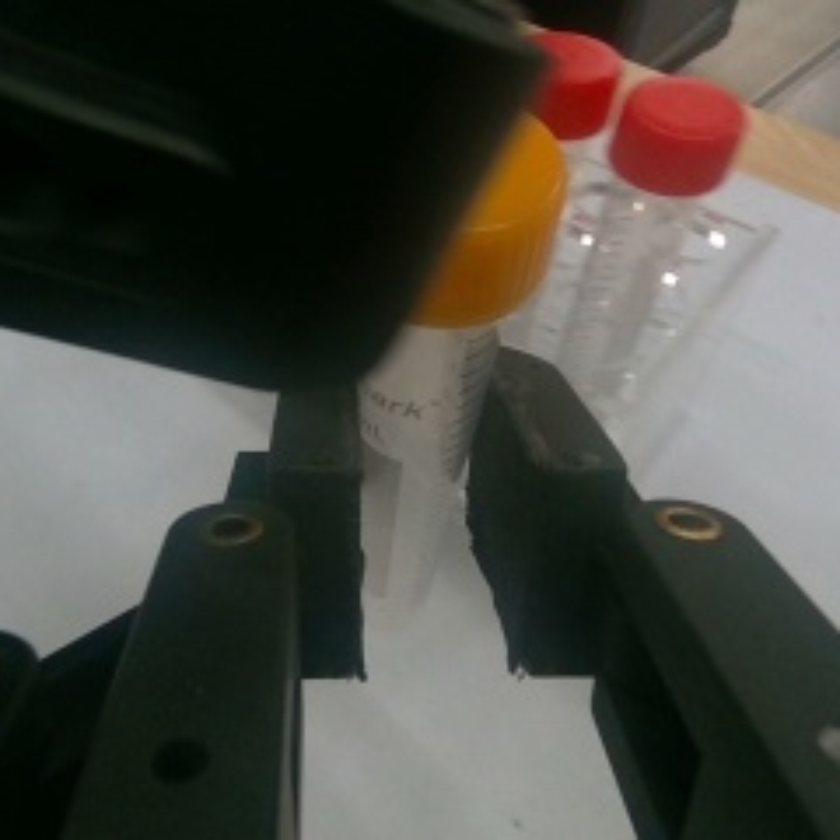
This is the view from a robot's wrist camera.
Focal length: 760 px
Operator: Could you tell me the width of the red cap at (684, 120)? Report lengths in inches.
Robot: 0.8 inches
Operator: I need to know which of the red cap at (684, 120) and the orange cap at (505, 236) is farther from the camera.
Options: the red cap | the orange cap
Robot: the red cap
